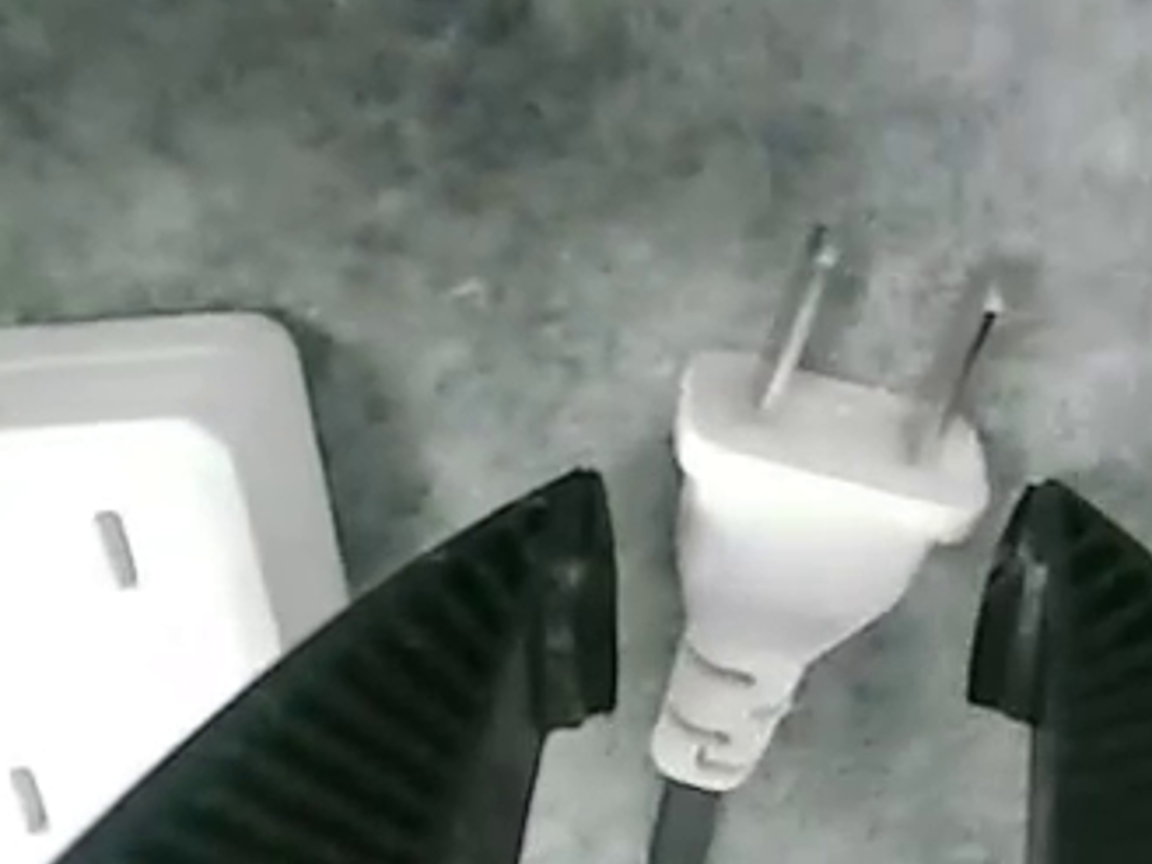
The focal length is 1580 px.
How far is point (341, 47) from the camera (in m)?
0.123
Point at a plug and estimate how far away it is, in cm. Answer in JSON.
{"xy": [828, 484], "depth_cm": 12.8}
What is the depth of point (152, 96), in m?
0.124
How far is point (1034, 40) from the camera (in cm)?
12.5
